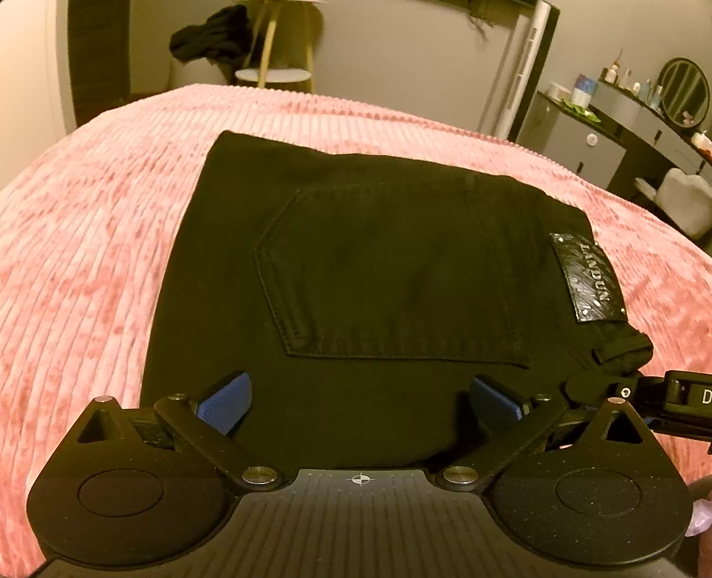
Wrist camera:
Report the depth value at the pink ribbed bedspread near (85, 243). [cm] 22.1 cm.
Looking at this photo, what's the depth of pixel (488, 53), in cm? 138.0 cm.
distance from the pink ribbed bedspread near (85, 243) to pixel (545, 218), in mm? 389 mm.
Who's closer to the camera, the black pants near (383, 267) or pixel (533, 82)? The black pants near (383, 267).
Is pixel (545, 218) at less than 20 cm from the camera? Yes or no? No.
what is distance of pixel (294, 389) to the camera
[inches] 5.7 in.
